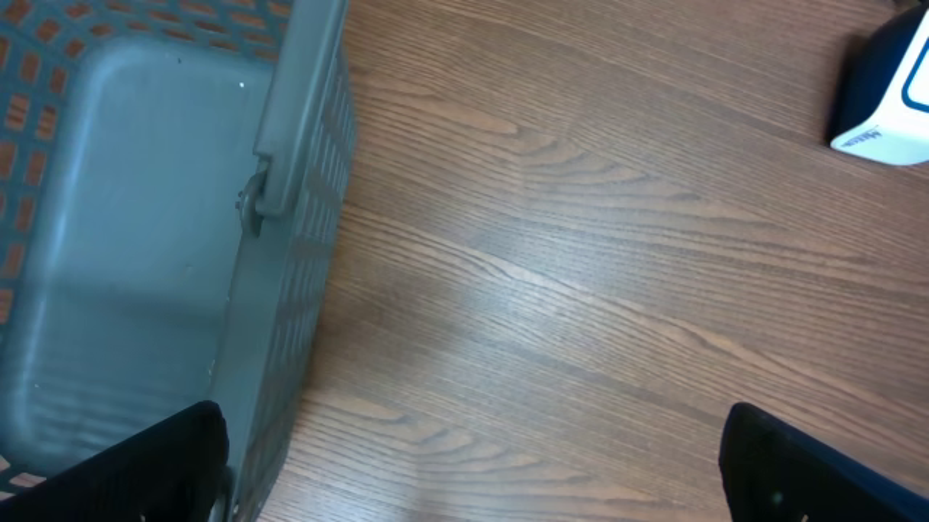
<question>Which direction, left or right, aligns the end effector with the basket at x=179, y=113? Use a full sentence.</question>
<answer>Compared with the jaws, the basket is off to the left.</answer>
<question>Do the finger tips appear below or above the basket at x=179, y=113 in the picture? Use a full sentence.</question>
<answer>In the picture, the finger tips are below the basket at x=179, y=113.</answer>
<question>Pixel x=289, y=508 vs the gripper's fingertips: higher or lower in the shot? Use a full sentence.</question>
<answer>Pixel x=289, y=508 is lower in the shot.</answer>
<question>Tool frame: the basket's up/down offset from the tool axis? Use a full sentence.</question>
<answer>On the wrist cam picture, the basket is away from where the fingers aim, vertically, by 0.4in up.</answer>
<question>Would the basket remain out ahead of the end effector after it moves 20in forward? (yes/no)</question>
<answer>no</answer>
